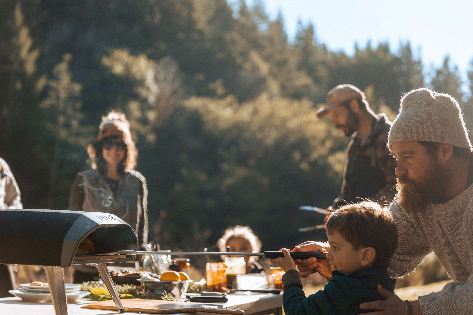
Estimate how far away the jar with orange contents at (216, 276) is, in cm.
264.3
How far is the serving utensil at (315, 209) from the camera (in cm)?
350.8
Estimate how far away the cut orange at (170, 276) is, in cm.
226.8
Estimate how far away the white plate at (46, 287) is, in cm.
217.6
